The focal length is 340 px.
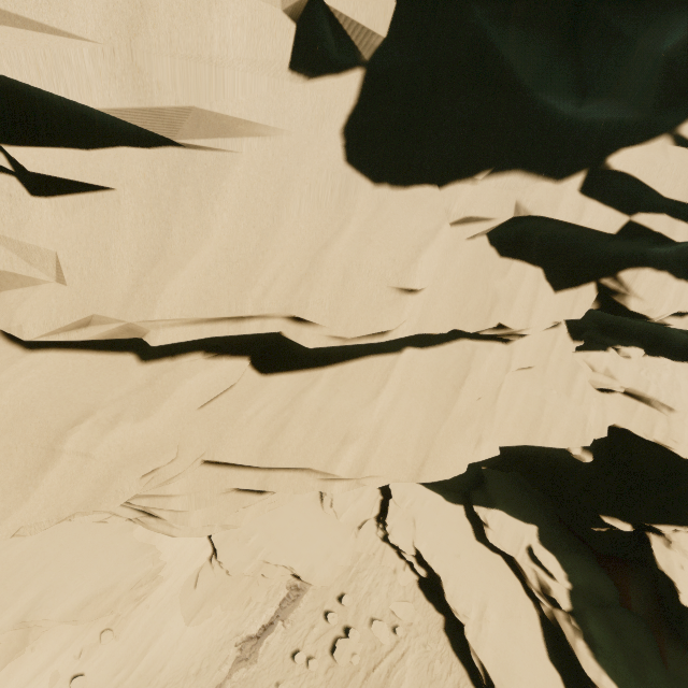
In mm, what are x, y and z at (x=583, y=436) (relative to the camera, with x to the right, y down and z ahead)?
(6062, 2357, 8719)

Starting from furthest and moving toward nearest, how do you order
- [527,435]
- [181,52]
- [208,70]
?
[527,435] → [208,70] → [181,52]

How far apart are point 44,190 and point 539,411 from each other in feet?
35.6

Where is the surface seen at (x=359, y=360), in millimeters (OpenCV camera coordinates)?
(373, 399, 8242)

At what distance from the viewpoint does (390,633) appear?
48.3 feet

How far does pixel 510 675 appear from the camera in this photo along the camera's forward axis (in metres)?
12.9

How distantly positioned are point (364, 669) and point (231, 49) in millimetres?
19536

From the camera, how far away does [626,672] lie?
40.9 ft

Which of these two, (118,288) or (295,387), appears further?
(295,387)

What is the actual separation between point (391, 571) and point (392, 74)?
19.0 meters

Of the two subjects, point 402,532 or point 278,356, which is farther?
point 402,532

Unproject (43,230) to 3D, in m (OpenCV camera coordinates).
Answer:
(-4.31, -1.63, 4.93)

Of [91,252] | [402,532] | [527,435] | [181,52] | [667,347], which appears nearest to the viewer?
[181,52]

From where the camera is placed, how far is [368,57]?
5.45m

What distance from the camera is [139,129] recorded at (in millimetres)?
4793

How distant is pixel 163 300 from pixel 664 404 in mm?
14433

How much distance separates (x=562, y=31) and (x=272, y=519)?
19.9 metres

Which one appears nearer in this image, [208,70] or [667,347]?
[208,70]

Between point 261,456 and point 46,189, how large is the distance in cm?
546

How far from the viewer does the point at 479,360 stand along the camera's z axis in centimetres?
884

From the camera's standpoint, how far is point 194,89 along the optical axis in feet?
15.0

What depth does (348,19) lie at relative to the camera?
188 inches

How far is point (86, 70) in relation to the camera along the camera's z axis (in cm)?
390
